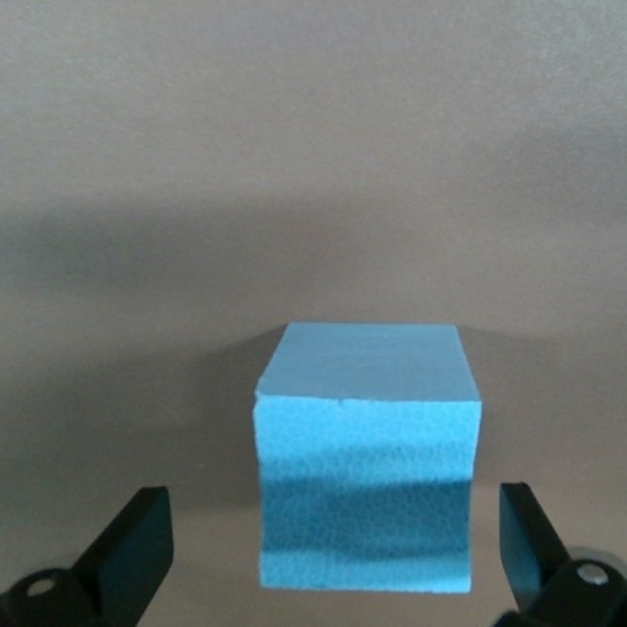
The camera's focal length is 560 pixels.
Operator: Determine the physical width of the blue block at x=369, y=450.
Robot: It's about 5.2 centimetres across.
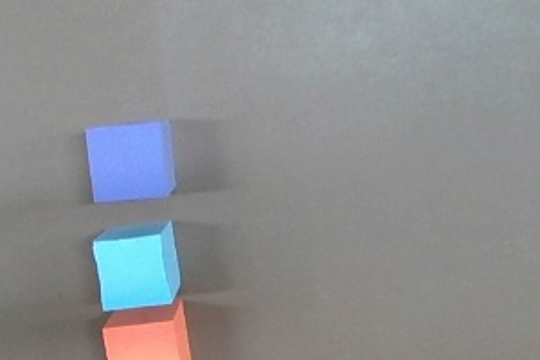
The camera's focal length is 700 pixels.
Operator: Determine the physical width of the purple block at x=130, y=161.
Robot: It's about 6.7 centimetres across.
